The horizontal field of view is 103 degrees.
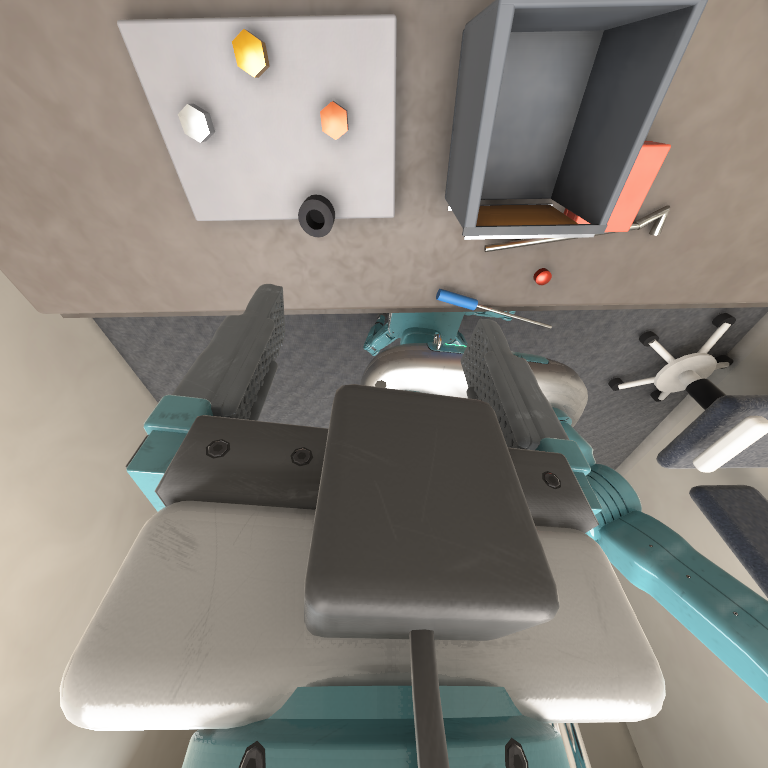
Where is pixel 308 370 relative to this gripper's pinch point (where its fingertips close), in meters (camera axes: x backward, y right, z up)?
(-1.568, -0.425, 0.047)

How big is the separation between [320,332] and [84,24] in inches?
47.08

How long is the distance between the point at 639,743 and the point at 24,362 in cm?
446.3

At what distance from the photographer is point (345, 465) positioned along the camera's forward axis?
0.044 meters

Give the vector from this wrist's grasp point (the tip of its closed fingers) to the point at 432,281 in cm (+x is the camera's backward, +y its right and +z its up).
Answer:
(-43.3, 9.5, 16.9)

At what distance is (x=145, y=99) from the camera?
409mm

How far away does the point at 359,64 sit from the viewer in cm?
37.0

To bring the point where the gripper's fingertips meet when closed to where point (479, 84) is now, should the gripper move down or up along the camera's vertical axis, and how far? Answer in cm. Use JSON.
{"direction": "up", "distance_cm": 27.2}

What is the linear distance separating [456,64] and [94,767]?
2.894 meters

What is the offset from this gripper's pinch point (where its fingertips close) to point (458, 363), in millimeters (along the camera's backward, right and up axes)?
(-417, 142, 9)

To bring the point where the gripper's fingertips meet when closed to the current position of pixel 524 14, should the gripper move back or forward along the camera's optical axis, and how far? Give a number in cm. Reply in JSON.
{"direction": "forward", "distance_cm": 12.1}

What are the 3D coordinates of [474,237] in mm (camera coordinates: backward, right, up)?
(-390, 116, 187)

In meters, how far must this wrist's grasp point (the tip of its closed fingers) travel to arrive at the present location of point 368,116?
0.408

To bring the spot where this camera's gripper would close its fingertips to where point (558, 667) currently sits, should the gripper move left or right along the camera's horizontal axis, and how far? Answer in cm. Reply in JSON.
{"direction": "right", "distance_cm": 3.0}

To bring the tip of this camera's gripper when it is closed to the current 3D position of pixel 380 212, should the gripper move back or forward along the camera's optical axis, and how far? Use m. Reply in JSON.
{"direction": "forward", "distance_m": 0.326}

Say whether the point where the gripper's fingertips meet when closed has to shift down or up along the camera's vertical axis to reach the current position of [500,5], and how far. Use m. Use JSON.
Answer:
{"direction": "up", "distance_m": 0.287}

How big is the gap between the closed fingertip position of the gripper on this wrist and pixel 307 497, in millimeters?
108

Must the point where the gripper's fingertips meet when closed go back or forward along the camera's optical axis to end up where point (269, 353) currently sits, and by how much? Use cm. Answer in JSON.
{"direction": "back", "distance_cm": 2.7}

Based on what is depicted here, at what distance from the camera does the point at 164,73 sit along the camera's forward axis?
0.374m

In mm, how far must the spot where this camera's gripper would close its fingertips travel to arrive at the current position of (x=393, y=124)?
407
